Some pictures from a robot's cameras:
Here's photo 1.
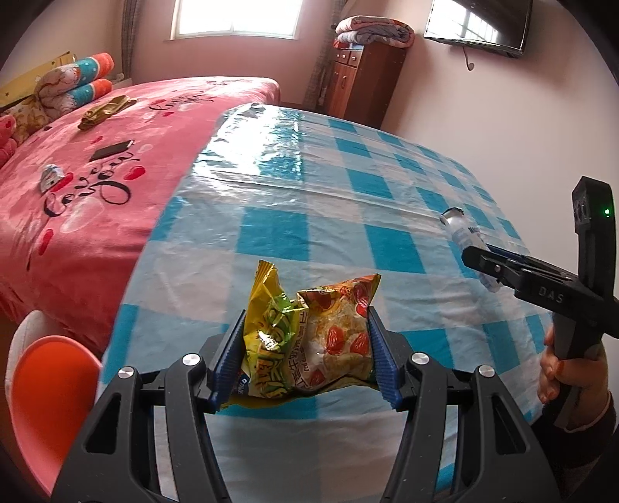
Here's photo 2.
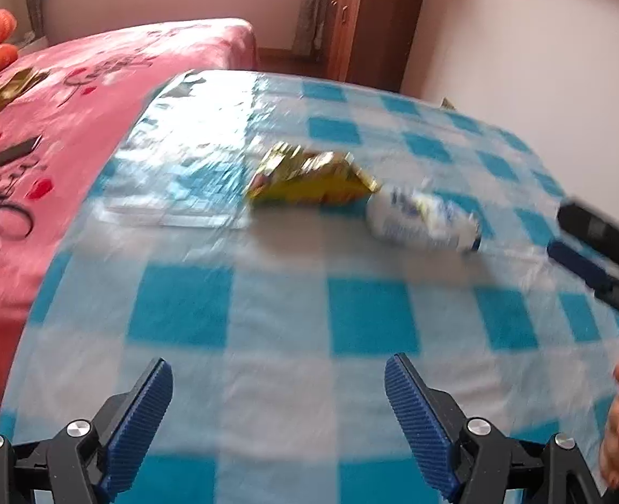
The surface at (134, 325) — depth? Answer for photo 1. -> About 4.5 inches
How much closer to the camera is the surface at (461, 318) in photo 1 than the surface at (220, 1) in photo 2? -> 69.4 inches
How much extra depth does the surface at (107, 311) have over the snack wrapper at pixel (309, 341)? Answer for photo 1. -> About 6.2 inches
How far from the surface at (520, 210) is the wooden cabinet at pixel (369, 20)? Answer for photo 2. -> About 57.1 inches
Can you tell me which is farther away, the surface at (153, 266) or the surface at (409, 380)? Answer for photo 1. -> The surface at (153, 266)
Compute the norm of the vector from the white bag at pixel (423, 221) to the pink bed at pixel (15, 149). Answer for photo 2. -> About 29.2 inches
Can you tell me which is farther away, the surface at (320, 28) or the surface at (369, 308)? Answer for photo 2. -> The surface at (320, 28)
